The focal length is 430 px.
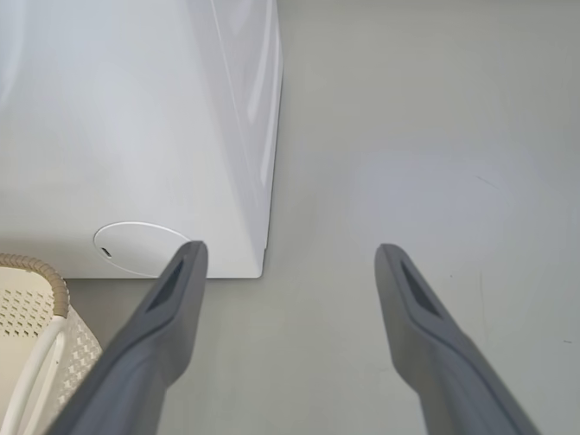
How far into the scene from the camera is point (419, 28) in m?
0.709

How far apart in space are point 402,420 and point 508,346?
0.121 m

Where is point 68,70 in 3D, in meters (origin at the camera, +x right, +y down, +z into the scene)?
(-0.131, -0.087, 0.239)

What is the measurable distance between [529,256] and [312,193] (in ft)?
0.793

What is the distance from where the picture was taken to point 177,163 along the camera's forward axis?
303 millimetres

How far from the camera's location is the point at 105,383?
6.4 centimetres

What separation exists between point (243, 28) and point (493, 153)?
1.206ft

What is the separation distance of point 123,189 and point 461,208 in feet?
1.195

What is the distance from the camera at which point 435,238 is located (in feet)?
1.541

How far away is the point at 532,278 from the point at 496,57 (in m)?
0.383

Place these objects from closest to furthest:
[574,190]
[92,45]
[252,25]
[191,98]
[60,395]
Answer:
[92,45], [191,98], [60,395], [252,25], [574,190]

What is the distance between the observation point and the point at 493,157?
0.528 meters

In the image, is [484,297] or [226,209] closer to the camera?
[226,209]

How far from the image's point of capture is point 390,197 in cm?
50.6

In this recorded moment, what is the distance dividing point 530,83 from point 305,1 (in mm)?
439

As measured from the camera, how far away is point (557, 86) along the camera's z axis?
1.953 ft

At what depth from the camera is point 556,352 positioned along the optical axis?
1.281ft

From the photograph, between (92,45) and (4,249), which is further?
(4,249)

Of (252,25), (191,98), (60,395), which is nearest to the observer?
(191,98)

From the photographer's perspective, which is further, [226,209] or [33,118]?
[226,209]

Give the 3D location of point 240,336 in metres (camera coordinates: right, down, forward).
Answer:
(-0.048, 0.116, 0.422)

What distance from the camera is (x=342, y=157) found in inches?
21.52

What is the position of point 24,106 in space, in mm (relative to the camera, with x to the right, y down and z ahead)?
(-171, -71, 261)
